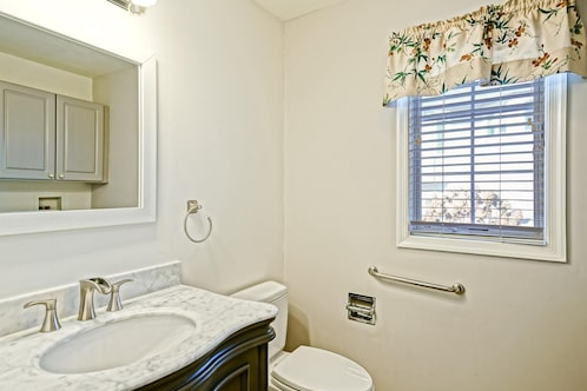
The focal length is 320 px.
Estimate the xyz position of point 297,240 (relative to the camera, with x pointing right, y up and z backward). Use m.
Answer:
(0.02, -0.29, -2.07)

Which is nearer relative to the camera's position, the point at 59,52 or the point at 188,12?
the point at 59,52

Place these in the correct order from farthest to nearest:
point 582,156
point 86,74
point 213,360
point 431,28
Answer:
point 431,28
point 582,156
point 86,74
point 213,360

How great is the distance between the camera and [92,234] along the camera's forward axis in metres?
1.09

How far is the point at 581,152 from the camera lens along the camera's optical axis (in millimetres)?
1333

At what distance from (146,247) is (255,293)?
0.65 m

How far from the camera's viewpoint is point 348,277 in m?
1.88

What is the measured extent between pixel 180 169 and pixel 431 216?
1.28 metres

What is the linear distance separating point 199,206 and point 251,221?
41 centimetres

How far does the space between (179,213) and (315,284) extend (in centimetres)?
99

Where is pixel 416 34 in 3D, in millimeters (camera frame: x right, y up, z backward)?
(612, 806, -1618)

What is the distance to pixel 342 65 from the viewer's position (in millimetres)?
1874

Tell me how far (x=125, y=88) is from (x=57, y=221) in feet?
1.76

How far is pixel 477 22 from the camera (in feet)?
4.81

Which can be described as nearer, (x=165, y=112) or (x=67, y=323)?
(x=67, y=323)

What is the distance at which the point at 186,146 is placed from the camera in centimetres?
143

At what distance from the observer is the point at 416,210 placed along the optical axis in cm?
172

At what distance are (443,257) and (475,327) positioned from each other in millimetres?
345

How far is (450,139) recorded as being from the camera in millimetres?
1632

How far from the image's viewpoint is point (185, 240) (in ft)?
4.69

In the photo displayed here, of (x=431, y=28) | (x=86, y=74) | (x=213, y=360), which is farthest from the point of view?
(x=431, y=28)

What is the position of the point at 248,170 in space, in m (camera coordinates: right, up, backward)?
(-0.26, 0.14, -1.81)

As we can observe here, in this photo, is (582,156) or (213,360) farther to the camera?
(582,156)
